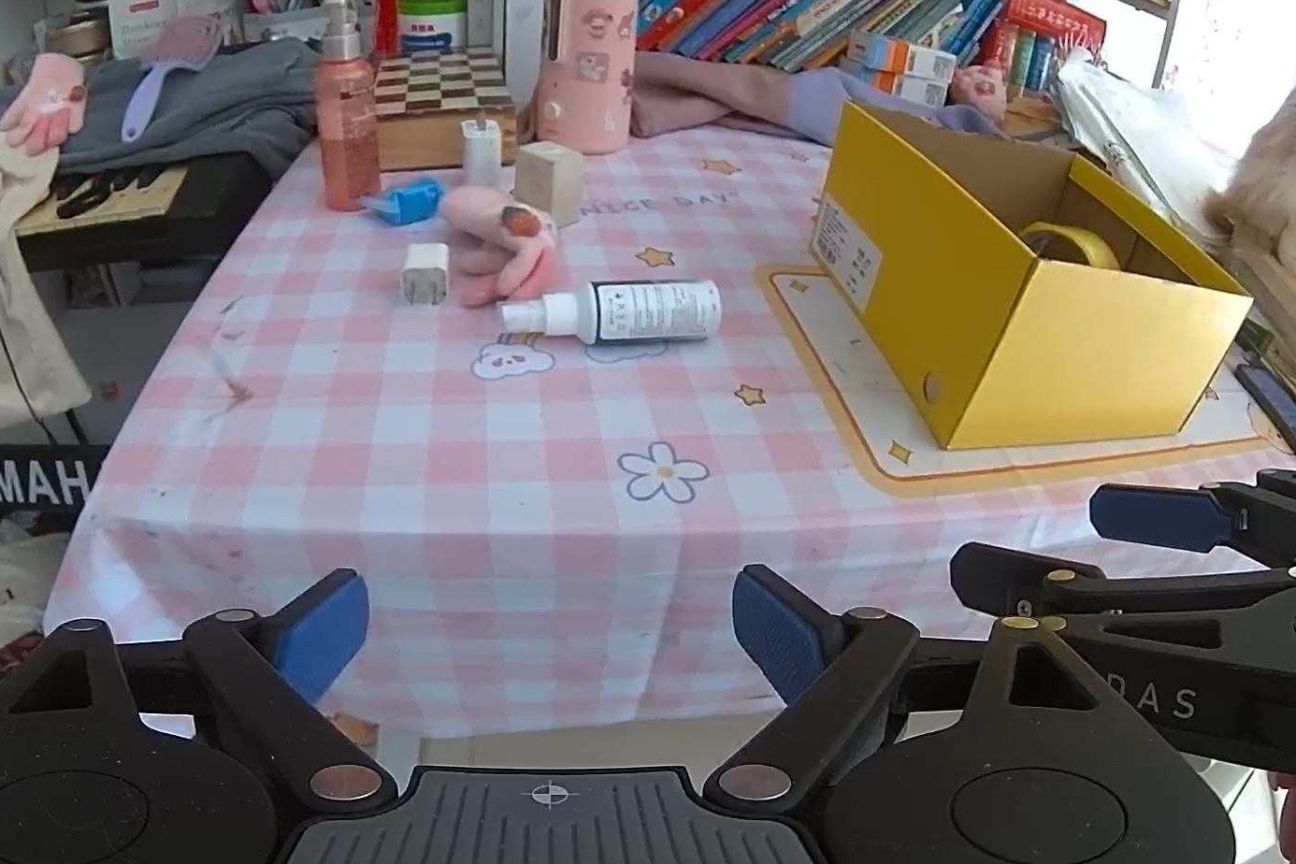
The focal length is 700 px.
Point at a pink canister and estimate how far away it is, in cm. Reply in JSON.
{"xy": [587, 57], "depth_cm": 53.4}
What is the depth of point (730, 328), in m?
0.40
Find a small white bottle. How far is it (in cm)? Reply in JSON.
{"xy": [479, 151], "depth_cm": 48.8}
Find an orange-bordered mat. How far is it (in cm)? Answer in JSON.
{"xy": [848, 411], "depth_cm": 34.6}
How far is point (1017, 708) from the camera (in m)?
0.06
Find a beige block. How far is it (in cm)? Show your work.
Pixel: (548, 185)
Endpoints: (514, 181), (583, 187)
Size in pixels = √((583 − 514)² + (187 − 181)²) = 69 px
True size ≈ 4.9 cm
Distance from the camera = focal length × true size ÷ size in pixels = 700 × 4.9 ÷ 69 = 49.7 cm
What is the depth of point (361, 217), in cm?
48.4
